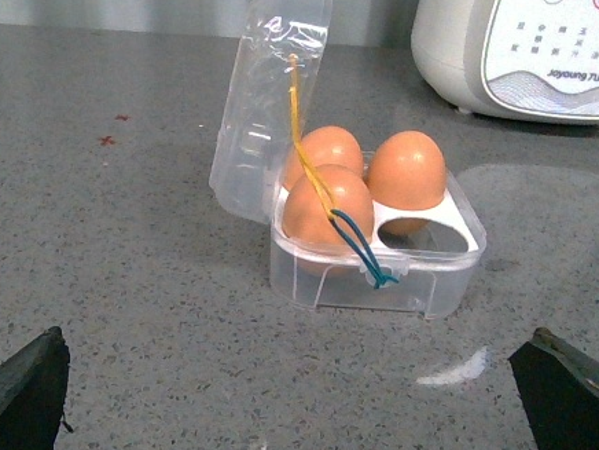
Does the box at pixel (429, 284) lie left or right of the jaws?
To center on the box at pixel (429, 284), the arm must translate right.
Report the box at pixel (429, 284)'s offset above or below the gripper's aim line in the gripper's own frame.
For the arm to point straight at the box at pixel (429, 284), its up/down shift in the tool frame is 7 centimetres down.
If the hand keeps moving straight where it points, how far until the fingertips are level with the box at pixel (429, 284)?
Along where the gripper points, the separation between its tips and the box at pixel (429, 284) is 12 centimetres.
